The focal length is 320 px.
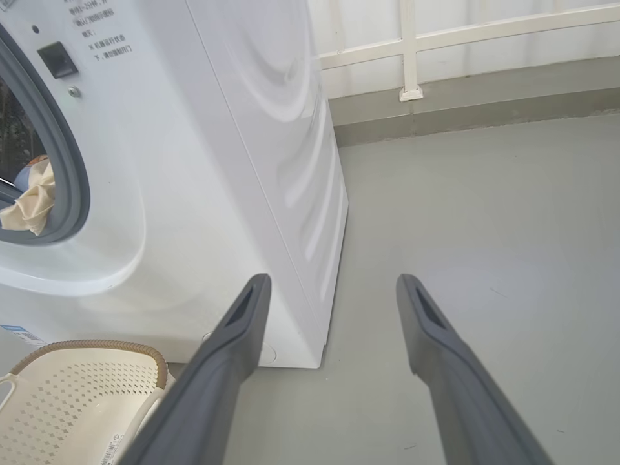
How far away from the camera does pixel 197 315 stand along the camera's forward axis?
415 mm

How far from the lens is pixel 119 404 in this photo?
1.753ft

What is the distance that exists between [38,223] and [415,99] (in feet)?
3.123

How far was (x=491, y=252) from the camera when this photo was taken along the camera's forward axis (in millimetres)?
560

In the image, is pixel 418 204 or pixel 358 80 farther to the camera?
pixel 358 80

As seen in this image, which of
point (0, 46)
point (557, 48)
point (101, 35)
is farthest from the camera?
point (557, 48)

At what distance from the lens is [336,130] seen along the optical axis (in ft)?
3.160

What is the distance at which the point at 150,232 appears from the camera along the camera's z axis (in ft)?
1.038

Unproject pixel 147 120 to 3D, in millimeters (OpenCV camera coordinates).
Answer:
(-118, -82, 232)

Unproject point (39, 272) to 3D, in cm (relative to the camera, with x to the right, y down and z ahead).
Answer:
(-37.2, 5.5, 43.6)

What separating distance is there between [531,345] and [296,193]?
38.8cm

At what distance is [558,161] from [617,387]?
53.0 cm

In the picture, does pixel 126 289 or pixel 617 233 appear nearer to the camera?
pixel 126 289

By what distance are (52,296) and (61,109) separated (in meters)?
0.312

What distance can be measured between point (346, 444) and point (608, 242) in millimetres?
542

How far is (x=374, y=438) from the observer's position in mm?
393

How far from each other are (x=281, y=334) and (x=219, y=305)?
0.088 m

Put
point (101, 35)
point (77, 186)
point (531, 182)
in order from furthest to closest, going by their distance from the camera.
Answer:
1. point (531, 182)
2. point (77, 186)
3. point (101, 35)

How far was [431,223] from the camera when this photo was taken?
2.154ft

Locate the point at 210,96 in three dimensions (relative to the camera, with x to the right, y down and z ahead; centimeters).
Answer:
(-7.7, -10.5, 24.5)

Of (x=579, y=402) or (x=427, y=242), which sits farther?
(x=427, y=242)

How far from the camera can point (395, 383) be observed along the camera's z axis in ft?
1.434

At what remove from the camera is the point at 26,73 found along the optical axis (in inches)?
9.58
